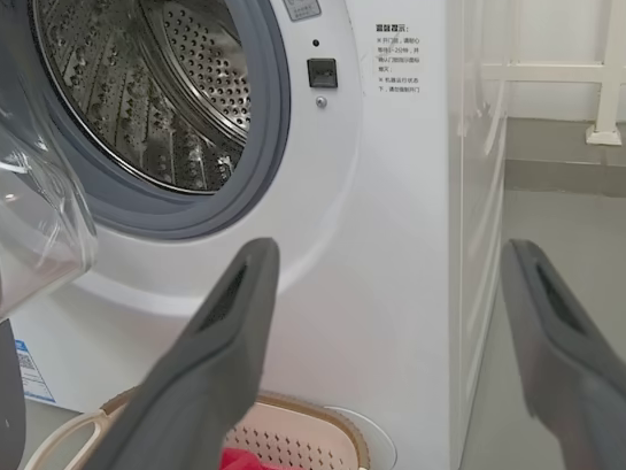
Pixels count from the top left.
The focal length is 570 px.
1. Estimate the distance from the camera to the spot at pixel <388, 320>. Answer in a sentence.
The camera is 0.496 m from the spot at pixel <388, 320>.
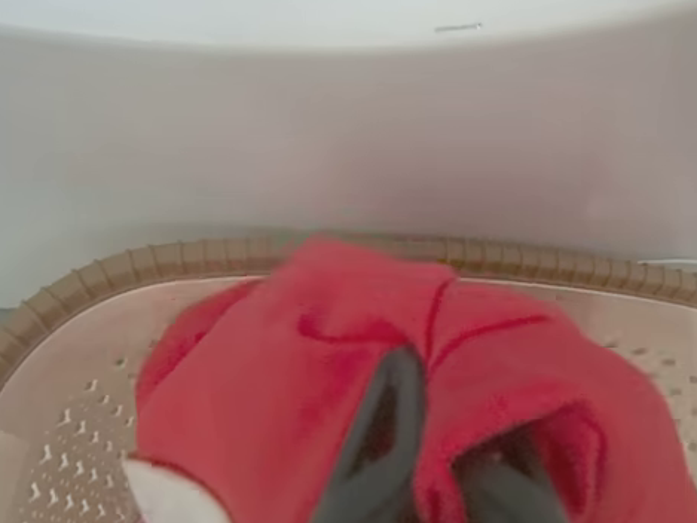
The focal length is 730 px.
2. Estimate the distance from the camera to the spot at pixel <294, 228>. Answer in a sentence.
The camera is 0.284 m from the spot at pixel <294, 228>.
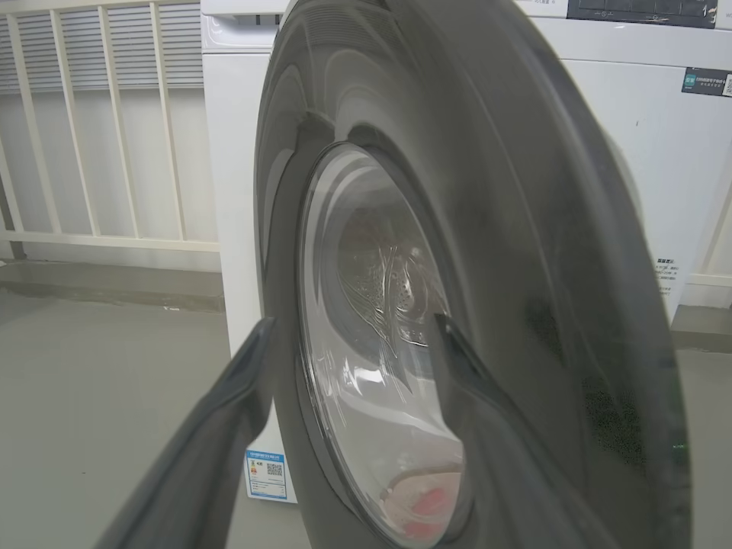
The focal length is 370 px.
3. Estimate the distance from the camera to the spot at pixel <29, 261>. Answer in a sentence.
The camera is 1.387 m from the spot at pixel <29, 261>.
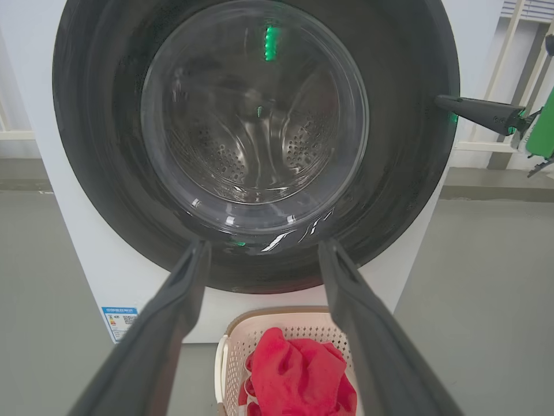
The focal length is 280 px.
4. Estimate the distance from the camera to the spot at pixel <287, 122>. Answer in a sentence.
The camera is 0.442 m from the spot at pixel <287, 122>.
